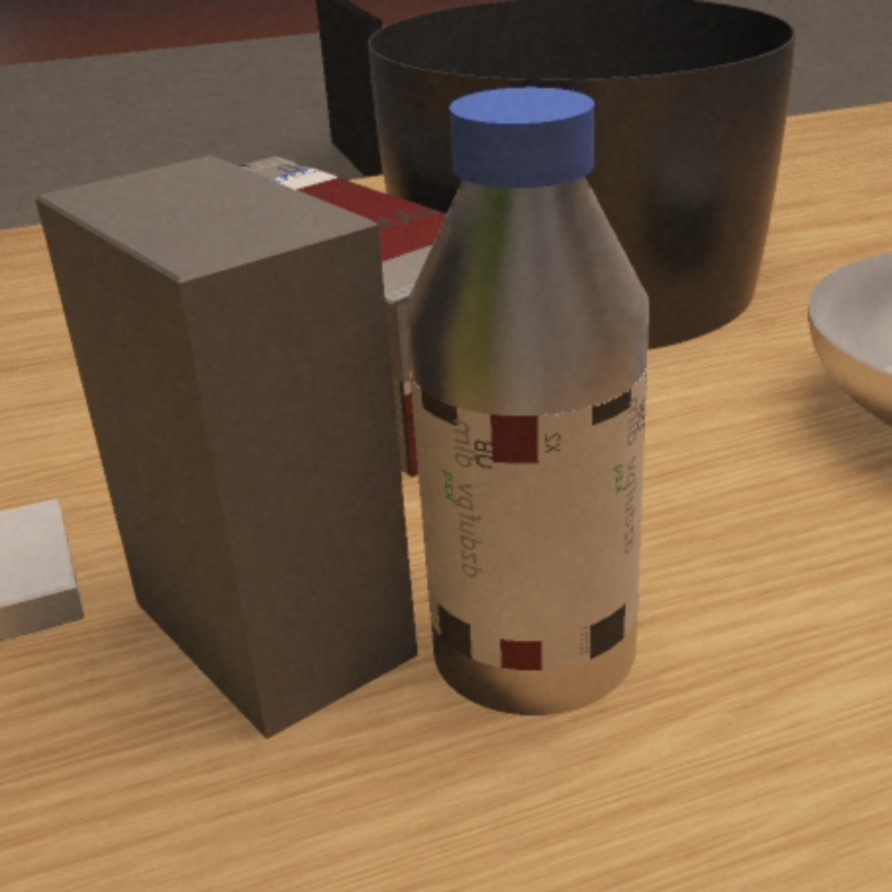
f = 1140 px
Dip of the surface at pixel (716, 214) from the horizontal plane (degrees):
86 deg
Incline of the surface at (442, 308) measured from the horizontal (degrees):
63 deg
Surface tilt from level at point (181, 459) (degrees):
90 deg
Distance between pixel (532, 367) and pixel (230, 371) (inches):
2.5 in
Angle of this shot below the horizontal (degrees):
30 deg
